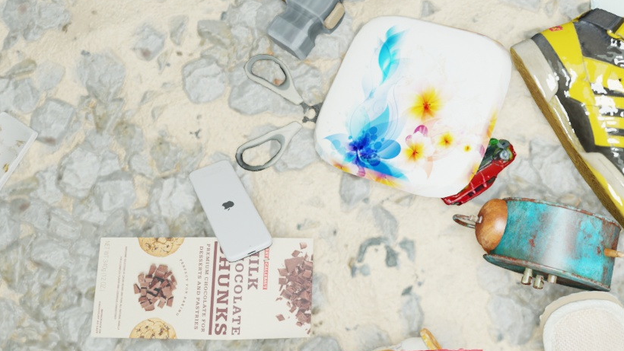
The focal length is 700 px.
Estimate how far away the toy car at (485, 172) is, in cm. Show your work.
Edge pixels: (508, 141), (456, 205)
Actual size across the view ≈ 8.4 cm
Apparent size = √((508 - 456)² + (205 - 141)²) = 82 px
Distance = focal length × actual size / apparent size = 700 × 8.4 / 82 = 71.7 cm
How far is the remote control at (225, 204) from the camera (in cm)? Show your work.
Edge pixels: (210, 164), (251, 255)
Actual size across the view ≈ 10.0 cm
Apparent size = √((251 - 210)² + (255 - 164)²) = 100 px
Distance = focal length × actual size / apparent size = 700 × 10.0 / 100 = 70.0 cm
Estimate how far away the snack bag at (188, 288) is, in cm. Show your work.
Edge pixels: (95, 287), (313, 287)
Actual size across the view ≈ 21.8 cm
Apparent size = 313 - 95 = 218 px
Distance = focal length × actual size / apparent size = 700 × 21.8 / 218 = 70.0 cm
